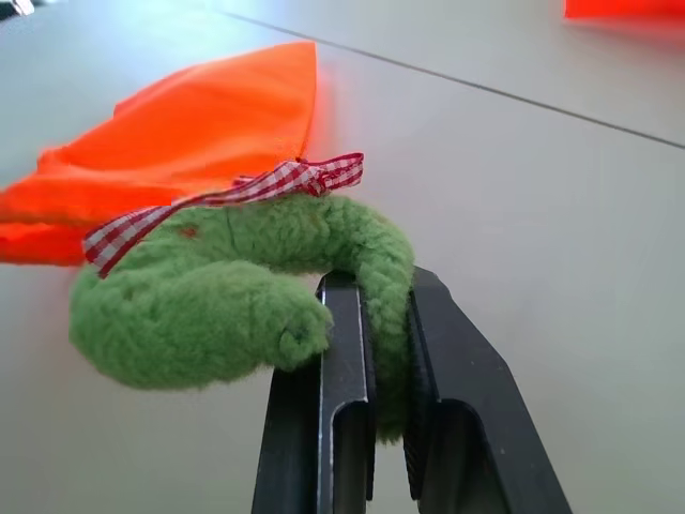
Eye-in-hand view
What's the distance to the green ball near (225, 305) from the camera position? 6.1 centimeters
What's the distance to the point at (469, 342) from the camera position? 6.5 centimeters
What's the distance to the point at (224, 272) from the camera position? 6.5 centimeters
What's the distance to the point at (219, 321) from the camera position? 6.1 centimeters
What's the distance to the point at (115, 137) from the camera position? 26.3 centimeters
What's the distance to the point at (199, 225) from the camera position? 8.7 centimeters
